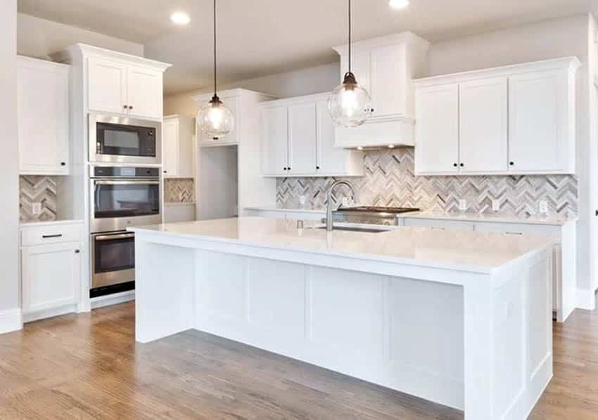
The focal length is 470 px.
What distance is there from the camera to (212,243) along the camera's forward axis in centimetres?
297

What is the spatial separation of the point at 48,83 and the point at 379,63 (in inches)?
130

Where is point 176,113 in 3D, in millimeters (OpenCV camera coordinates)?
(-2169, -1703, 8344)

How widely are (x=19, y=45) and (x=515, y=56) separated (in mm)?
4851

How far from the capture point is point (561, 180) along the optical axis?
4.57 metres

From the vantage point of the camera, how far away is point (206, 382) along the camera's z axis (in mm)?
2902

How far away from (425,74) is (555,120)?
1514 millimetres

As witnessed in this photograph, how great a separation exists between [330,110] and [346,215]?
2369 mm

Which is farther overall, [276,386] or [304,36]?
[304,36]

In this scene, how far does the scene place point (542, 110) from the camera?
432cm

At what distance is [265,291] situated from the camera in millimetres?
3365

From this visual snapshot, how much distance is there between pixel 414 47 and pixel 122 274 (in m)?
3.88

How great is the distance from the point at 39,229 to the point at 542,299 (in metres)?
4.02

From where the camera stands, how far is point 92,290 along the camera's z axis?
4.63 metres

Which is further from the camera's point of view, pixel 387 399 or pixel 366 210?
pixel 366 210

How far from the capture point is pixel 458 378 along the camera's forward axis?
8.23 ft

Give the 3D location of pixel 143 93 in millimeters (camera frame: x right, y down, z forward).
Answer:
(-1633, -1224, 4949)

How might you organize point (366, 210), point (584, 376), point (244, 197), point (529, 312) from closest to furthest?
1. point (529, 312)
2. point (584, 376)
3. point (366, 210)
4. point (244, 197)

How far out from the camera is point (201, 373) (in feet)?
9.98

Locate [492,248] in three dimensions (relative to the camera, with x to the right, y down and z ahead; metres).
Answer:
(0.97, 0.19, 2.35)

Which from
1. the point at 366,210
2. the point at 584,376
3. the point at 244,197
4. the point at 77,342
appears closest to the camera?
the point at 584,376

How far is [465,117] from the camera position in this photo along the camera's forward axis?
4.72m

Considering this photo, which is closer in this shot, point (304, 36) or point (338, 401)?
point (338, 401)
